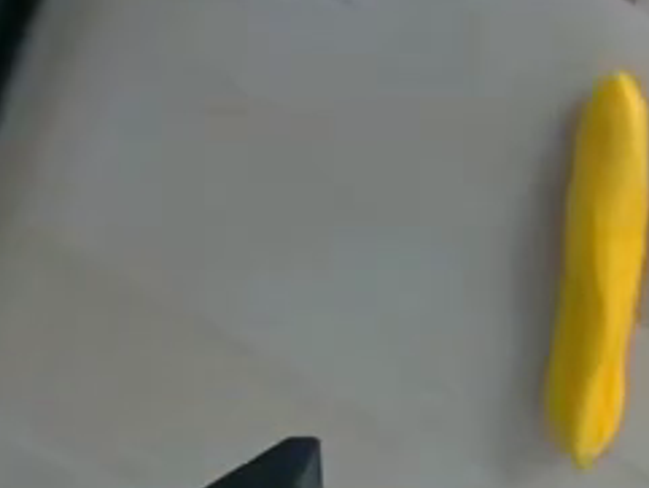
The estimated depth of the spot at pixel column 623, row 160 from the camera is 14.0cm.
The spot at pixel column 507, row 25 sits 14.4cm from the camera.
The depth of the spot at pixel column 510, row 165 is 15.0cm.
The spot at pixel column 313, row 138 lies at roughly 15.6cm from the camera.
Relative to the camera, the spot at pixel column 168, row 176 sits at a depth of 16.4cm.
